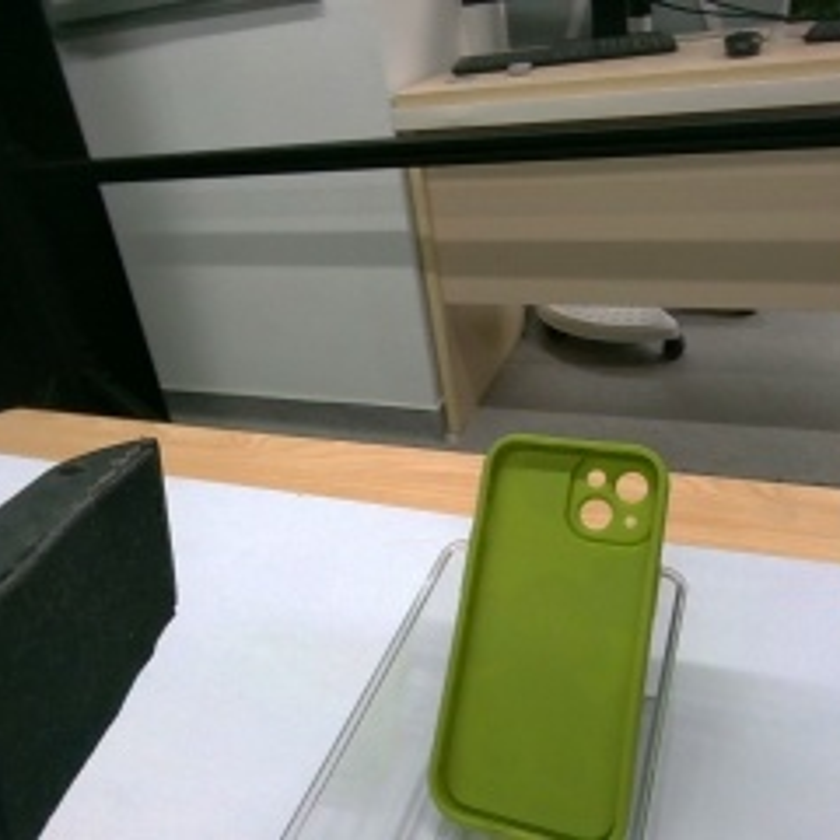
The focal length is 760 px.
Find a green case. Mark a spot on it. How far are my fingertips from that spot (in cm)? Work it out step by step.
Where the fingertips would meet: pixel (510, 463), depth ~ 11.2 cm
Green case: pixel (547, 673), depth ~ 29.5 cm
Forward = object depth - fingertip depth = 29.5 - 11.2 = 18.3 cm
Right of the fingertips ~ 2.9 cm
Down from the fingertips ~ 9.3 cm
Distance = sqrt(forward**2 + right**2 + down**2) = sqrt(18.3**2 + 2.9**2 + 9.3**2) = 20.7 cm
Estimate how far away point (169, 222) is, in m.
1.700
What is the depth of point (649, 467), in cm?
30.5
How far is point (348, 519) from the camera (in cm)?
47.3
